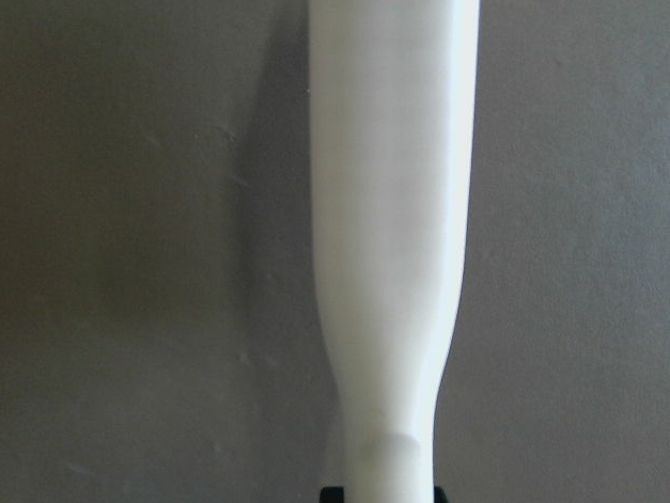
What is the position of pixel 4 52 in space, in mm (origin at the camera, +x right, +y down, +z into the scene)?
(-136, -82, 202)

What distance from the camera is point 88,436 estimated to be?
0.214m

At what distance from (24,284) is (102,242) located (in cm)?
3.8

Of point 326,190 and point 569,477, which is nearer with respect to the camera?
point 326,190

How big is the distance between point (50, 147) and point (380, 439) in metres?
0.176

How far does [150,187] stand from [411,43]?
123 mm

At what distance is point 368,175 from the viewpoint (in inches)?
5.51

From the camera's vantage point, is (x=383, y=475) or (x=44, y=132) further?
(x=44, y=132)

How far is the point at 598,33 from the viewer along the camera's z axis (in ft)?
0.654

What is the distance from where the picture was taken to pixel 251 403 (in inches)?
8.36

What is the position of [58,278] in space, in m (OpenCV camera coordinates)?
(-0.117, 0.011, 0.209)

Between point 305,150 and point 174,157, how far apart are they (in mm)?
54

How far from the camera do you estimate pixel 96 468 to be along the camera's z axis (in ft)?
0.704

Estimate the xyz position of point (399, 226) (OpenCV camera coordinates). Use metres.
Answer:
(0.018, -0.007, 0.139)

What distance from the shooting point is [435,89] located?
0.472 ft

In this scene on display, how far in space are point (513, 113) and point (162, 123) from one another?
0.144 metres

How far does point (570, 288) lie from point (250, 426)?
14.8 centimetres

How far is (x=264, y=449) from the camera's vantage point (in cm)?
21.4

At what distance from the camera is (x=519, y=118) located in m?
0.202

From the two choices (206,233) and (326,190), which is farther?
(206,233)

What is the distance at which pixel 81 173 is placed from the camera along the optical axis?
20.6cm
